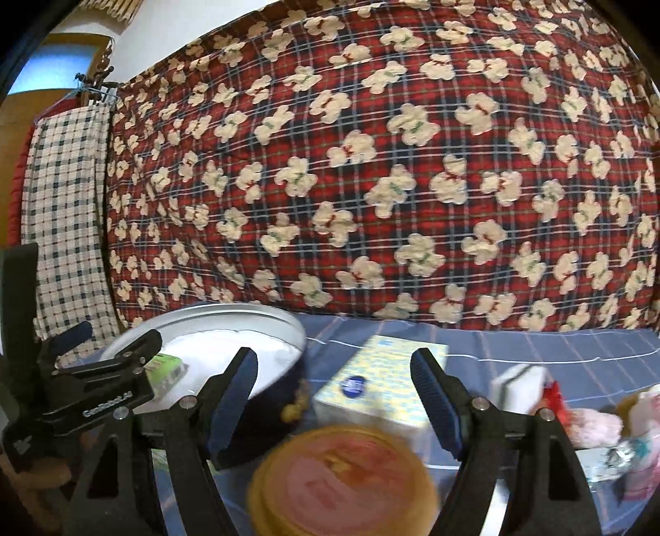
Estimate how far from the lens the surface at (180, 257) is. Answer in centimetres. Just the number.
59.3
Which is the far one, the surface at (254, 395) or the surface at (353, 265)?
surface at (353, 265)
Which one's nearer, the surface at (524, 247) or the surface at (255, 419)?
surface at (255, 419)
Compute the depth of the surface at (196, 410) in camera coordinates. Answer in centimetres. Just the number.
6.8
